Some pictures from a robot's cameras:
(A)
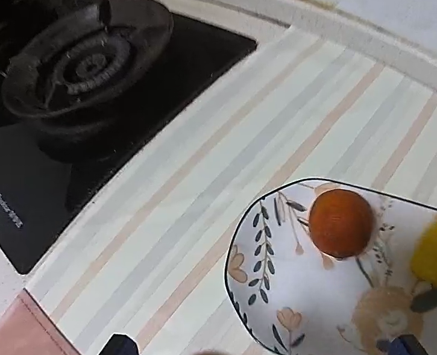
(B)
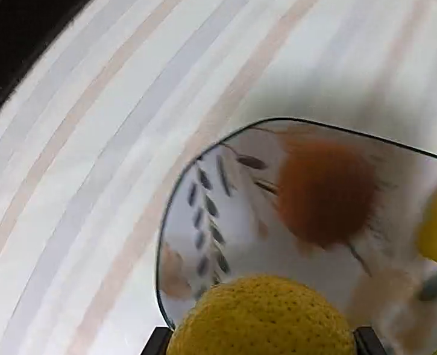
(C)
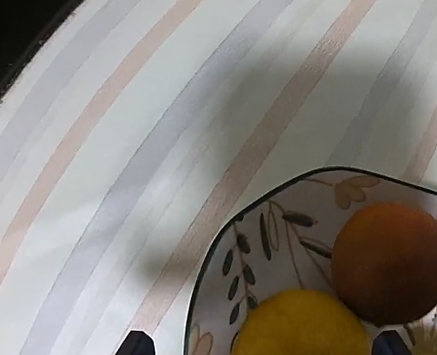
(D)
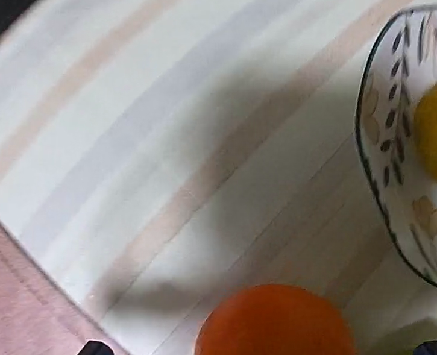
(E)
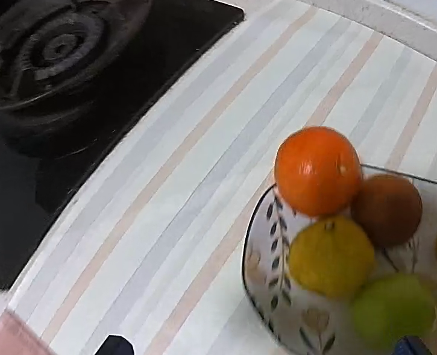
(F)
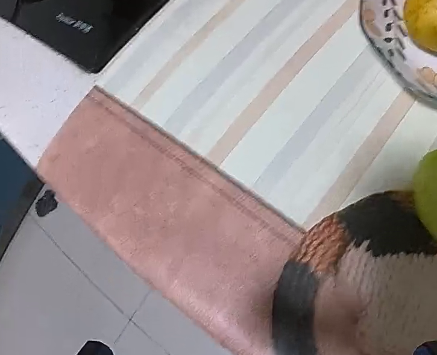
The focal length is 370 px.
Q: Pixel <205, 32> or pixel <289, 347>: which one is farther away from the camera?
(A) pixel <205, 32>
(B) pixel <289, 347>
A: A
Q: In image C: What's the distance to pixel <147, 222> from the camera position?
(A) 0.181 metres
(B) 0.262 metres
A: A
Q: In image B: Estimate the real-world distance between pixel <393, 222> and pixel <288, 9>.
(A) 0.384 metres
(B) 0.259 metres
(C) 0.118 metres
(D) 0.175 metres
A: D
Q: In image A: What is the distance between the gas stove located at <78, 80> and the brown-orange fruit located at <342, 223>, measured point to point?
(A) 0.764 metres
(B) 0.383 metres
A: B
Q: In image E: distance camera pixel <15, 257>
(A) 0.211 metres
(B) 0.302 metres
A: B
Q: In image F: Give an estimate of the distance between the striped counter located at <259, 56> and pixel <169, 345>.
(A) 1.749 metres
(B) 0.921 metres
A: B
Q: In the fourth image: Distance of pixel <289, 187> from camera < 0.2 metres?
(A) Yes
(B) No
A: A
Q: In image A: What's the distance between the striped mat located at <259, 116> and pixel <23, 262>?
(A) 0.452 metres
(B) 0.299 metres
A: B
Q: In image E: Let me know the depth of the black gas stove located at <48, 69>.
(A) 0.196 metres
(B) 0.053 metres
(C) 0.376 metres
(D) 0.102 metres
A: C
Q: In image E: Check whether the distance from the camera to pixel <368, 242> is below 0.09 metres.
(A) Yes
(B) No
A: B
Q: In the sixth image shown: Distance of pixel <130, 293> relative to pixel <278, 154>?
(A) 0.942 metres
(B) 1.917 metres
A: A
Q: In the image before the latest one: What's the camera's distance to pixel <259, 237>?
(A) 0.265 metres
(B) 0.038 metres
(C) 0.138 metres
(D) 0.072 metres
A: A
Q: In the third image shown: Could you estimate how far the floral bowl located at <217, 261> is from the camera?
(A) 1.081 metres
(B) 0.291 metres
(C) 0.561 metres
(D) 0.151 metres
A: D
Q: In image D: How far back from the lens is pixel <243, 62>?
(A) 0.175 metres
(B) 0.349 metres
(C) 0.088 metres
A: A
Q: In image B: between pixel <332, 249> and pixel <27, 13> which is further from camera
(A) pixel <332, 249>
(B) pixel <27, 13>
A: B
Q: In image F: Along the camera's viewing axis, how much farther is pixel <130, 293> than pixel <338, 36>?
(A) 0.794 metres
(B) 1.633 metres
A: A
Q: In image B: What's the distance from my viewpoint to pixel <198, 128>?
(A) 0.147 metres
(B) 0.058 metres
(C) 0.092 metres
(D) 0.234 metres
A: D
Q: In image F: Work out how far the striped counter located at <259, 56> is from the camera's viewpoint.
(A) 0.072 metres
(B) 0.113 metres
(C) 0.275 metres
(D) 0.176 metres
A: C
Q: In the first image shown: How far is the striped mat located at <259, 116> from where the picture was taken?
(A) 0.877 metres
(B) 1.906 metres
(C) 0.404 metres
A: C
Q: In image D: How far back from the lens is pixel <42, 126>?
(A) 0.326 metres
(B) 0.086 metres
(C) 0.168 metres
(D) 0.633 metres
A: C
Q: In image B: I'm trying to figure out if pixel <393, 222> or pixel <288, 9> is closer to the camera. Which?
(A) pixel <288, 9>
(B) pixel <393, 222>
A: B
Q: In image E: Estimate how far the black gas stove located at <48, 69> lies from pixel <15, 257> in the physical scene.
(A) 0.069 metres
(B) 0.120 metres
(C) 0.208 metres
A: C
